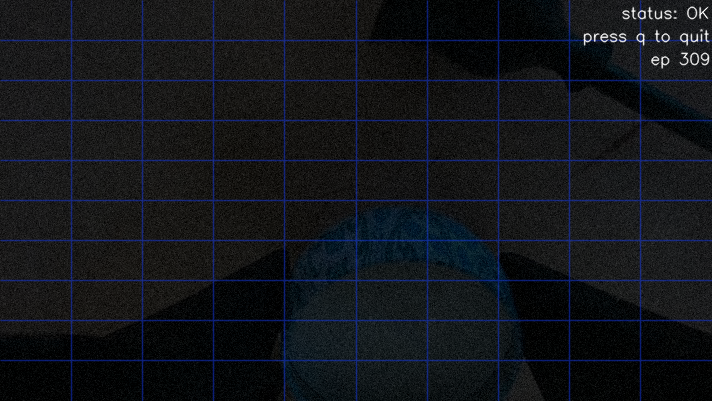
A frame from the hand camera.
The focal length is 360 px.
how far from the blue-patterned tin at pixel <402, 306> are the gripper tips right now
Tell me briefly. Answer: Approximately 0.017 m.
